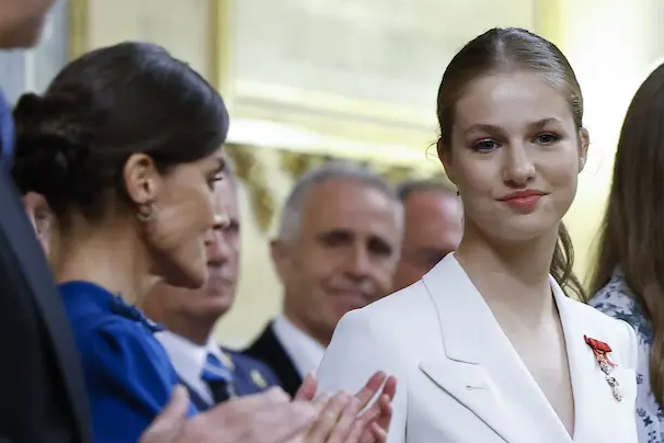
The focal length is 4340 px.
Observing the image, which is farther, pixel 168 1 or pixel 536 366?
pixel 168 1

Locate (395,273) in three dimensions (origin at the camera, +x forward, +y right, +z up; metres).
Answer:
(12.74, 0.18, -0.15)

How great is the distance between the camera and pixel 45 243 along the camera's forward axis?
642 centimetres

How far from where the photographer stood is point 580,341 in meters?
6.71

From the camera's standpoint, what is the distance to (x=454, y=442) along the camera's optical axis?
6226mm

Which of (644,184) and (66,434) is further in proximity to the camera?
(644,184)

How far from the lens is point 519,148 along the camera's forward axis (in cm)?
652

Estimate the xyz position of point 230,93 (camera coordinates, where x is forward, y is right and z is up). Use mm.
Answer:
(13143, -306, 386)

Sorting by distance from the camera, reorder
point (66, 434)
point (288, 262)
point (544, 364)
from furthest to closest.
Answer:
1. point (288, 262)
2. point (544, 364)
3. point (66, 434)

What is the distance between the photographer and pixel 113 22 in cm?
1244

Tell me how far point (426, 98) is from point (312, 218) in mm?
2739

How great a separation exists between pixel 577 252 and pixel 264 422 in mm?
11864

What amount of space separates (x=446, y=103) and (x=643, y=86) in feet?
3.94

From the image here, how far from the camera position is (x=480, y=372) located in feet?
20.8

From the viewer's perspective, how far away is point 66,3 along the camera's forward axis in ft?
39.7

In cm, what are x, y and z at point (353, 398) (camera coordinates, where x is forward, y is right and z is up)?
(551, 3, -22)

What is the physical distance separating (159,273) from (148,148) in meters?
0.21

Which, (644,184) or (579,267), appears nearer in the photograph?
(644,184)

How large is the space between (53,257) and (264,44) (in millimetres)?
7668

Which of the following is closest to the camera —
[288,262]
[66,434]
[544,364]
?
[66,434]

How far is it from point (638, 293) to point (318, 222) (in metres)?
4.56

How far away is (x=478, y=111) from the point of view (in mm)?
6607

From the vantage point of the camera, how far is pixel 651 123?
25.6 ft
